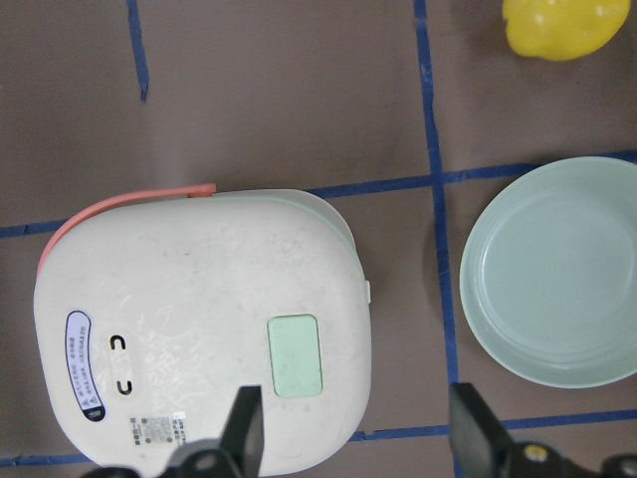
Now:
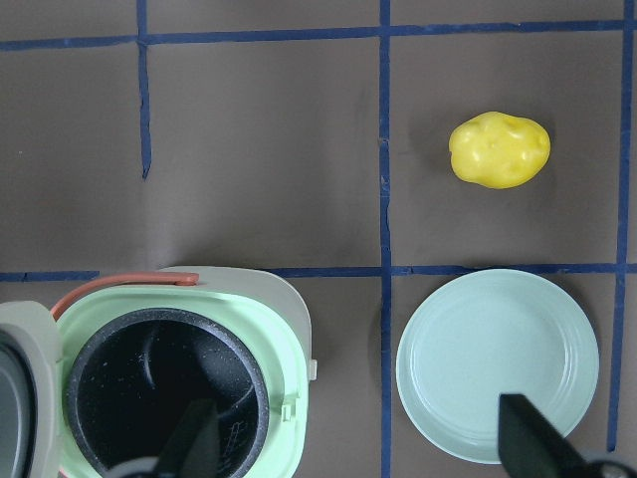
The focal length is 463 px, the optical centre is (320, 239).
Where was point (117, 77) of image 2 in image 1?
out of view
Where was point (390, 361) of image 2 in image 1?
[450, 284]
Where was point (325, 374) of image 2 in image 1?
[377, 306]
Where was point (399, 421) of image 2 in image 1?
[467, 351]
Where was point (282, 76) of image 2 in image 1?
out of view
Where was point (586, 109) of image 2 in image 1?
out of view
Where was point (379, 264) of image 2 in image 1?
[428, 171]
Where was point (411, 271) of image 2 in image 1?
[467, 176]
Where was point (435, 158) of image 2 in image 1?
[485, 35]
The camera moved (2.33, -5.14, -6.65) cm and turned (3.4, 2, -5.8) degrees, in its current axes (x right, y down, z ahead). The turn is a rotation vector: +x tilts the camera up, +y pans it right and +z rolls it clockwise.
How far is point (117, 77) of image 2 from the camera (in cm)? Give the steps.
Match in image 1: out of view, so can't triangulate
Depth ≈ 47.1 cm
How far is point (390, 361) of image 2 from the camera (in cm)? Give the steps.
Match in image 1: (450, 284)
Lens distortion: small
Corrected for the turn = (450, 284) rotated by (-3.4, -2, 5.8) degrees = (427, 323)
Shift in y = 323 - 361 = -38 px
Pixels from centre = 323 - 239 = 84 px
Depth = (focal length · move down - pixels from centre · move ahead) / shift = (463 · (-5.14) - 84 · (-6.65)) / (-38) = (-2379.82 - (-558.6)) / (-38) = -1821.22 / (-38) = 47.9 cm
